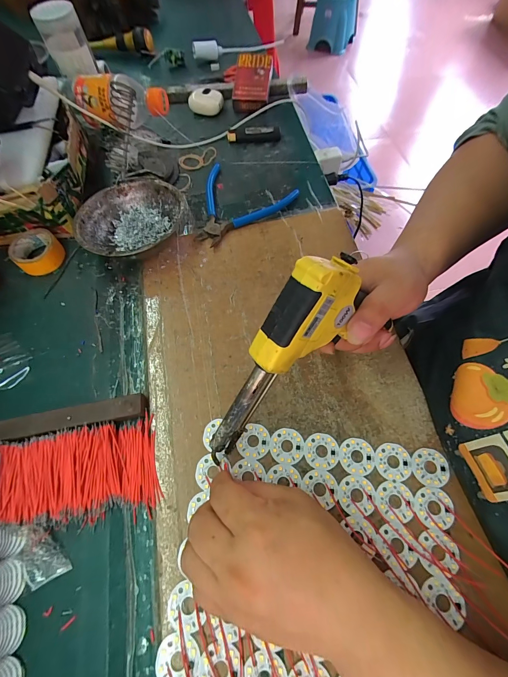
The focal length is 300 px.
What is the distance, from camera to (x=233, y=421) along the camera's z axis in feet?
0.772

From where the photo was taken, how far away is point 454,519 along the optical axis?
24.2 centimetres

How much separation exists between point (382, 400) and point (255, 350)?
150mm

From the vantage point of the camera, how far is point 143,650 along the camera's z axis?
0.219m

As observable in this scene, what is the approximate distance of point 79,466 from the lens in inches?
10.25

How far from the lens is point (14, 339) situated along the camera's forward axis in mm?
331

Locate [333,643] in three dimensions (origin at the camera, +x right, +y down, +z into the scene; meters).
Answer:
(0.043, 0.166, 0.165)

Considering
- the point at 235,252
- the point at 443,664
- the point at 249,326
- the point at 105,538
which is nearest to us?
the point at 443,664

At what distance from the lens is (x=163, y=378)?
0.997ft

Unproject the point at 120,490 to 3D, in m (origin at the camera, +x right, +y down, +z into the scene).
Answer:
(-0.114, 0.130, 0.257)

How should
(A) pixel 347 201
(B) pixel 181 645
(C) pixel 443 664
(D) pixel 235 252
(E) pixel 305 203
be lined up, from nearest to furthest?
(C) pixel 443 664 < (B) pixel 181 645 < (D) pixel 235 252 < (E) pixel 305 203 < (A) pixel 347 201

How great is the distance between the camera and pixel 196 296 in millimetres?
345

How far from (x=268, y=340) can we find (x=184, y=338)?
141 millimetres

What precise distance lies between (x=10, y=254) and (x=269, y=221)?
1.028ft

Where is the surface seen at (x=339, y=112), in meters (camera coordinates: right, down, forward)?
(0.163, -0.433, 0.580)

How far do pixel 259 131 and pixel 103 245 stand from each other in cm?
29.3

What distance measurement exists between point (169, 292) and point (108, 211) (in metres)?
0.144

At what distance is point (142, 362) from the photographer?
316 millimetres

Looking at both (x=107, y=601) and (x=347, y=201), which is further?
(x=347, y=201)

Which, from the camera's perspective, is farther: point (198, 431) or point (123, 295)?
point (123, 295)

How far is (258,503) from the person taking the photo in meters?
0.193

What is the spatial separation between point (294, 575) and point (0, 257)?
0.466m

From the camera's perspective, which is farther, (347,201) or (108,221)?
(347,201)
